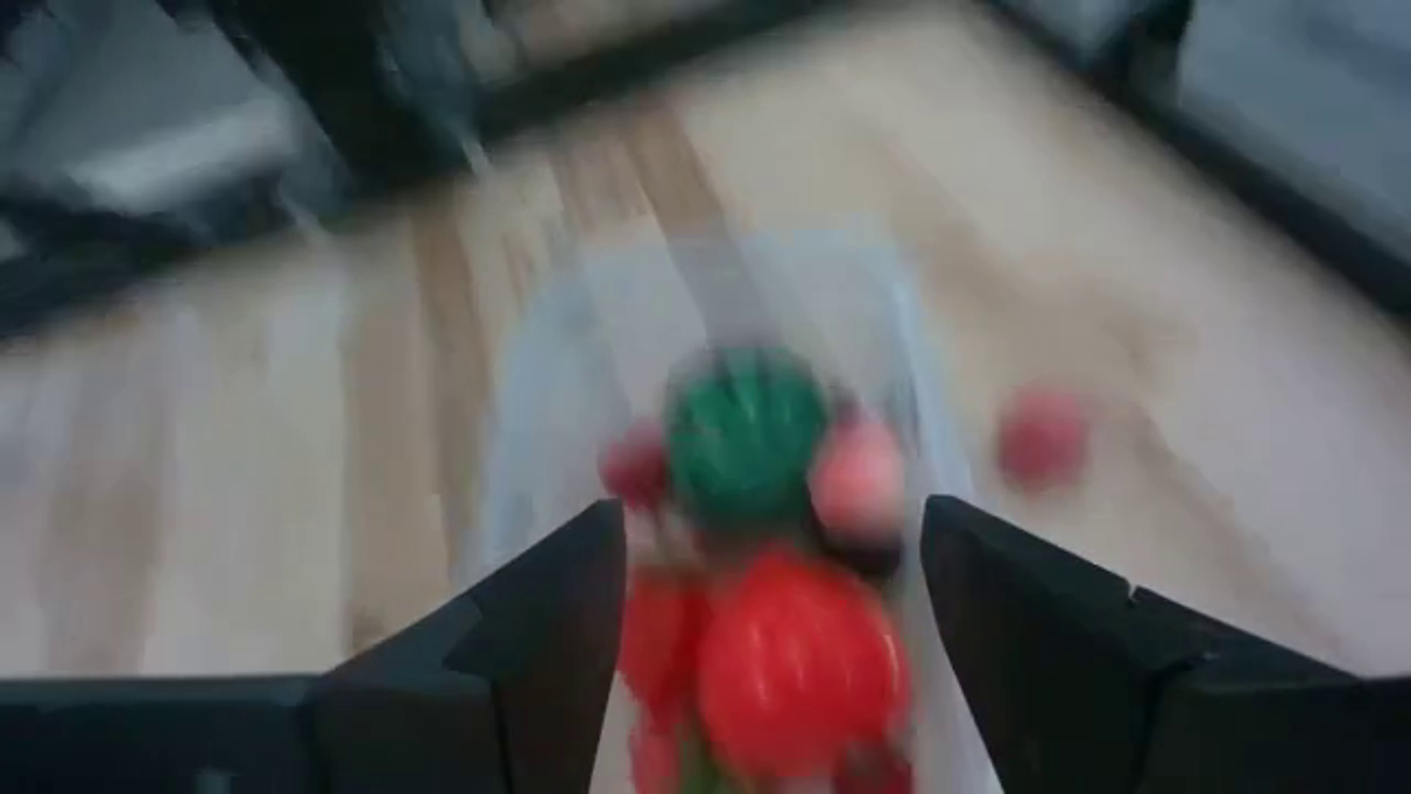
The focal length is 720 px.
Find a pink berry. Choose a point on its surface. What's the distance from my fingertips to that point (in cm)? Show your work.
Where the fingertips would meet: at (776, 521), depth ≈ 10.9 cm
Pink berry: at (1041, 442), depth ≈ 24.2 cm
Forward = object depth - fingertip depth = 24.2 - 10.9 = 13.3 cm
Right of the fingertips ≈ 10.3 cm
Down from the fingertips ≈ -0.4 cm
Straight-line distance = √(forward² + right² + down²) = √(13.3² + 10.3² + (-0.4)²) = 16.8 cm
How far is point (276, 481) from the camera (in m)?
0.33
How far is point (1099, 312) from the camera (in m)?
0.29
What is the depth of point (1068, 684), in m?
0.07
